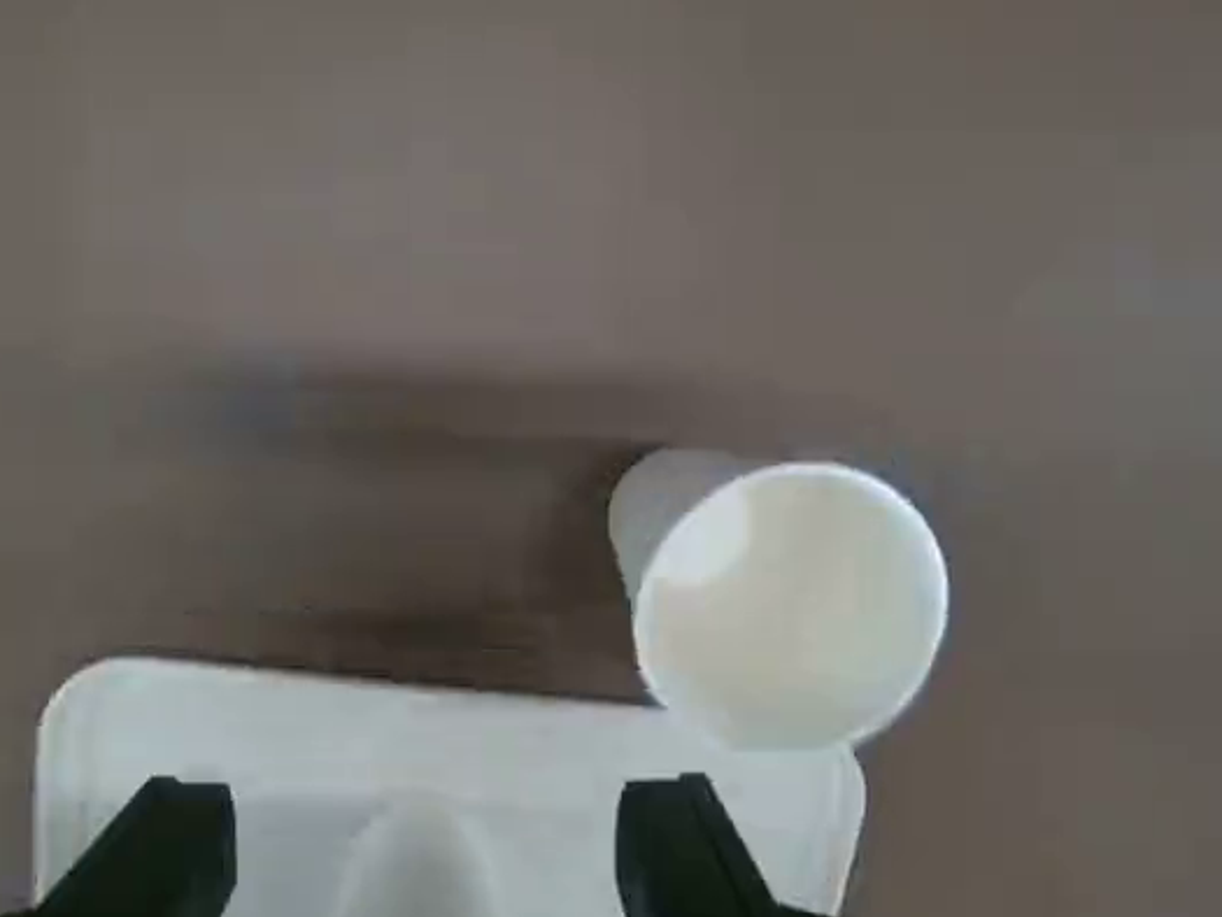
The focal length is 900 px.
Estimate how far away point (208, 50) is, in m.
0.28
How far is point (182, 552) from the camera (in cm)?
31.7
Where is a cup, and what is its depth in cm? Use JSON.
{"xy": [785, 583], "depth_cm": 29.1}
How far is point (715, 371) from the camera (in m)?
0.32
